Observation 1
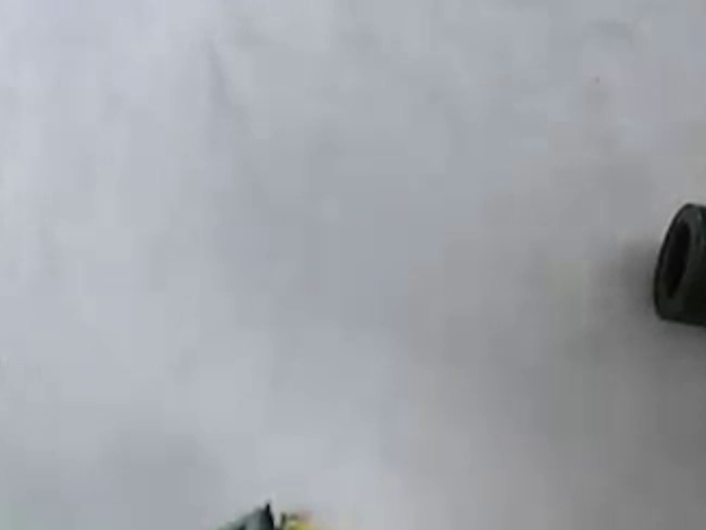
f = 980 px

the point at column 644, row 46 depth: 17 cm
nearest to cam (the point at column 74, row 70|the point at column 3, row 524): The point at column 3, row 524
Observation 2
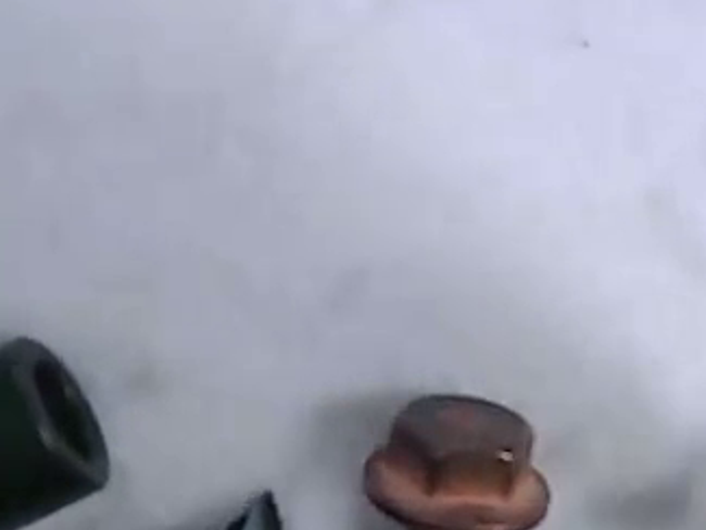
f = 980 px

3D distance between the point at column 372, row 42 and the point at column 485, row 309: 3 cm
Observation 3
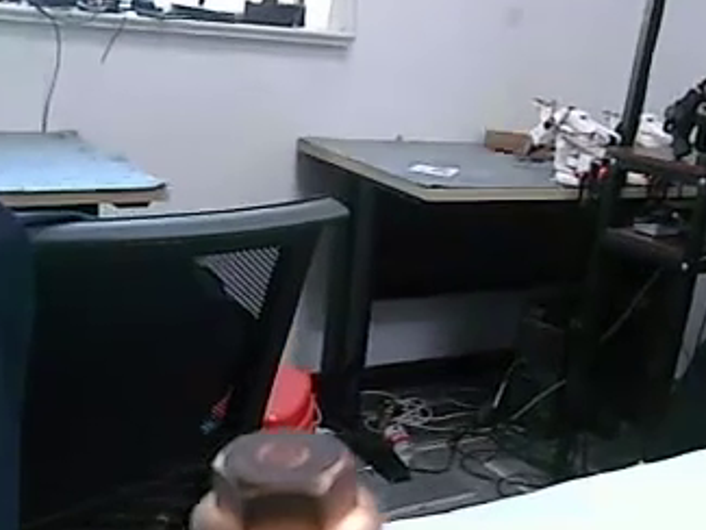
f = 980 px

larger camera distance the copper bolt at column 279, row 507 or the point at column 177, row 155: The point at column 177, row 155
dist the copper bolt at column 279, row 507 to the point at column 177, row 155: 247 cm
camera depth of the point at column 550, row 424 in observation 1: 15 cm
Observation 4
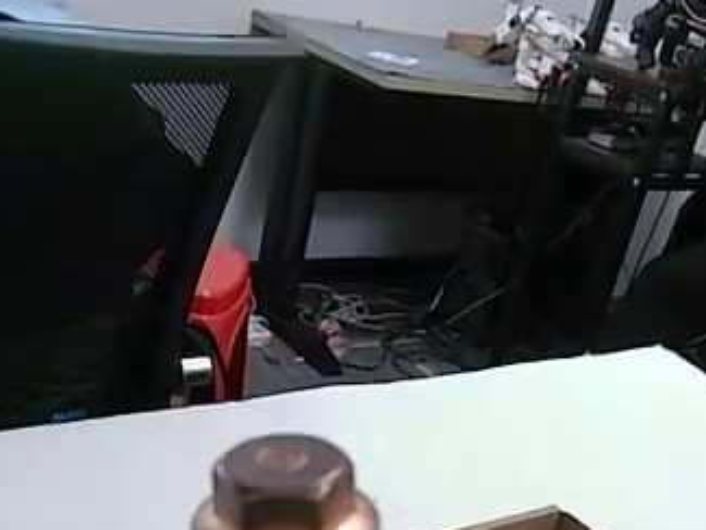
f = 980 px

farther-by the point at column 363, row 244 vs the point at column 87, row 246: 185 cm
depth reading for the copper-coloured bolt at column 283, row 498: 11 cm
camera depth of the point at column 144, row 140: 77 cm
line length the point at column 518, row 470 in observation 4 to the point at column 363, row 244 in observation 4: 200 cm
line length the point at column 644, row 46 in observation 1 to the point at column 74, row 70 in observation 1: 9 cm
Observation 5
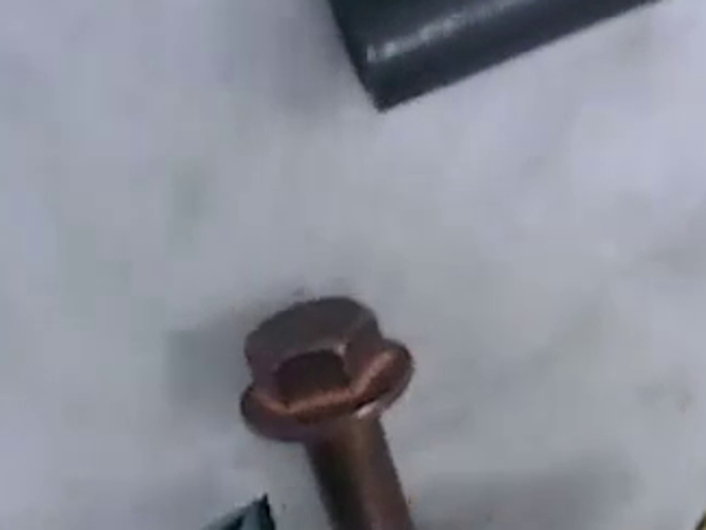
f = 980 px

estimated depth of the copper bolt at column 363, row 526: 12 cm
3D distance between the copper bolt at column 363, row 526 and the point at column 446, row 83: 5 cm
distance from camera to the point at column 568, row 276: 13 cm
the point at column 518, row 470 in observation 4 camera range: 65 cm
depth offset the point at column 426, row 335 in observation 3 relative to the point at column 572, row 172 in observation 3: 42 cm
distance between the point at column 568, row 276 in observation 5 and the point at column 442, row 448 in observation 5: 3 cm
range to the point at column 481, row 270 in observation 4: 248 cm
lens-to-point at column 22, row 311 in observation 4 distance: 77 cm
